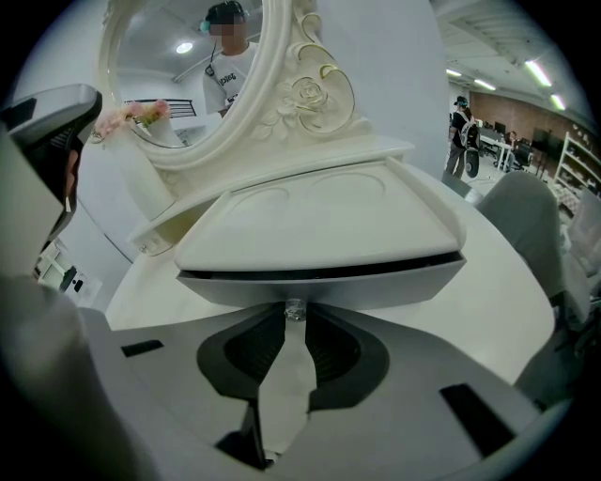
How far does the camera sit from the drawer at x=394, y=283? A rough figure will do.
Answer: Roughly 9 cm from the viewpoint.
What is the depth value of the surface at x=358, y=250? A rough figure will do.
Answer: The surface at x=358, y=250 sits about 8 cm away.
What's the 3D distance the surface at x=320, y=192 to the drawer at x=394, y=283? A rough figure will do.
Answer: Best guess: 11 cm.
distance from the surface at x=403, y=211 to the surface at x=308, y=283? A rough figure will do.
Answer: approx 9 cm
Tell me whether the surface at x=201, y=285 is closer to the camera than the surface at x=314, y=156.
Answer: yes
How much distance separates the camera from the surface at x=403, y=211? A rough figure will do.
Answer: Somewhere near 9 cm.
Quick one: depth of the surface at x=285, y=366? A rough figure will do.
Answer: I'd estimate 9 cm.
